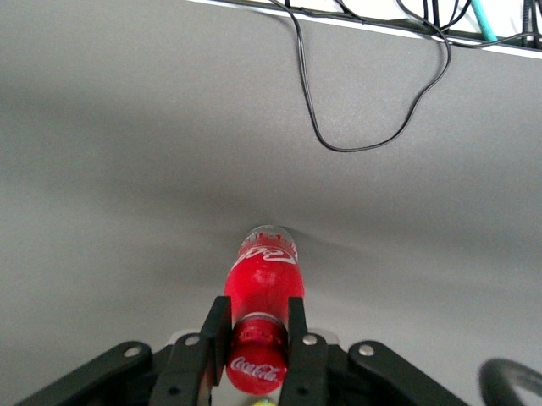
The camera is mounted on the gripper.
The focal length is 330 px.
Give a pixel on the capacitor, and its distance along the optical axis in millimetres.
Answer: not in this picture
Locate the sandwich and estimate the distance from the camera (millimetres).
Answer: sandwich not visible
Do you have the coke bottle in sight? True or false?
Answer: true
